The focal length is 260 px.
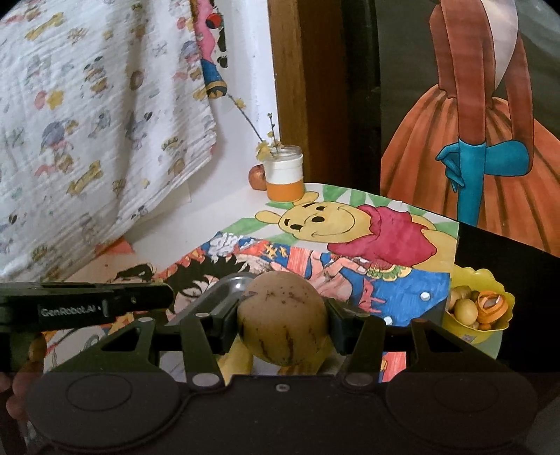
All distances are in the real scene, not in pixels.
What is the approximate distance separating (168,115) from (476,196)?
71.3 centimetres

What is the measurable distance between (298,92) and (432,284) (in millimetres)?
460

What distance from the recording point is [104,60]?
0.262m

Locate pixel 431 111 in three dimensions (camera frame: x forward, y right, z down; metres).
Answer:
(0.506, 0.361, -0.317)

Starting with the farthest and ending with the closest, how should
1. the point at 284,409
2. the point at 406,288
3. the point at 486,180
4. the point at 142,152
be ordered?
the point at 486,180 > the point at 142,152 > the point at 406,288 > the point at 284,409

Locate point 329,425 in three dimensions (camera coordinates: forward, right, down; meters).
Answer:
(0.041, 0.009, 0.035)

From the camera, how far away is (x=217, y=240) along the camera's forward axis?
0.438m

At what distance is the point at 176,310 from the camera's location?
30.0cm

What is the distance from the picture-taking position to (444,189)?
57.8cm

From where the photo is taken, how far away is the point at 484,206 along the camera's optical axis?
513 mm

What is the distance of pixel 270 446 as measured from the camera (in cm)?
3.6

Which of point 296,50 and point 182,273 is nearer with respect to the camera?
point 182,273

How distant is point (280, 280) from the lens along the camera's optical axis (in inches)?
4.96

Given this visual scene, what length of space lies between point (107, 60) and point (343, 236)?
0.484m

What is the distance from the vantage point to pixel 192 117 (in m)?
0.440

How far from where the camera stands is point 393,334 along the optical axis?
8.5 cm

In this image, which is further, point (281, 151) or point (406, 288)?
point (281, 151)

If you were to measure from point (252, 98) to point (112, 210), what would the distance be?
0.413 meters

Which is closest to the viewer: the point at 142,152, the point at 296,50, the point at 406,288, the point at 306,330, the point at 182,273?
the point at 306,330

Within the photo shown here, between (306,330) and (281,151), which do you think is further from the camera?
(281,151)

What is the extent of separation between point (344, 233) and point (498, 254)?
0.502 m

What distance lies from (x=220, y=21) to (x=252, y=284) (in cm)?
58.8

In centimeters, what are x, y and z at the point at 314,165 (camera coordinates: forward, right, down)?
(59.5, 7.3, -17.8)
